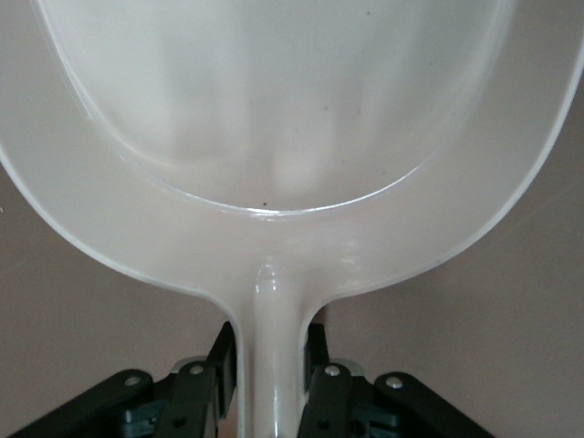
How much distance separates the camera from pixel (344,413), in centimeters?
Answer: Estimated at 9.0 centimeters.
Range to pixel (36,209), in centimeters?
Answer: Roughly 12.3 centimeters.
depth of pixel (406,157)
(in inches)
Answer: Somewhere near 6.6 inches.
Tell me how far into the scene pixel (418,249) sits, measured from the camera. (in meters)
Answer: 0.138 meters.
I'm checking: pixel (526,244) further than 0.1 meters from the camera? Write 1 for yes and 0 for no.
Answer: 1
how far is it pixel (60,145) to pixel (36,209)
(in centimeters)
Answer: About 3.3 centimeters.
